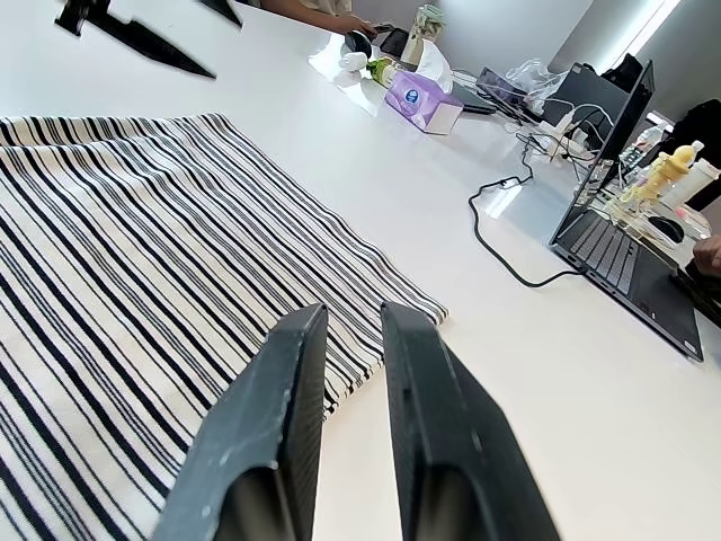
the purple tissue pack at [417, 96] long side:
5.9 inches.
camera range to the purple tissue pack at [417, 96]:
25.7 inches.
estimated depth of the laptop at [616, 262]:
23.5 inches.
